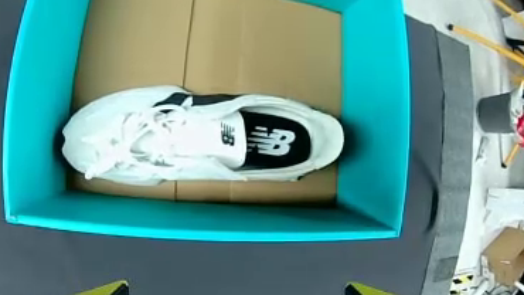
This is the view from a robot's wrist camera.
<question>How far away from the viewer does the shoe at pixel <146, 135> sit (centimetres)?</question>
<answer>26.5 centimetres.</answer>
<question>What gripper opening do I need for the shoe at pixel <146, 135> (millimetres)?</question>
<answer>79 millimetres.</answer>
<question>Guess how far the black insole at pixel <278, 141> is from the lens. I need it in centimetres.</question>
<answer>31.8 centimetres.</answer>
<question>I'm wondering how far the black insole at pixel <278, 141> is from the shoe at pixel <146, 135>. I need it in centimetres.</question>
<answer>13.8 centimetres.</answer>
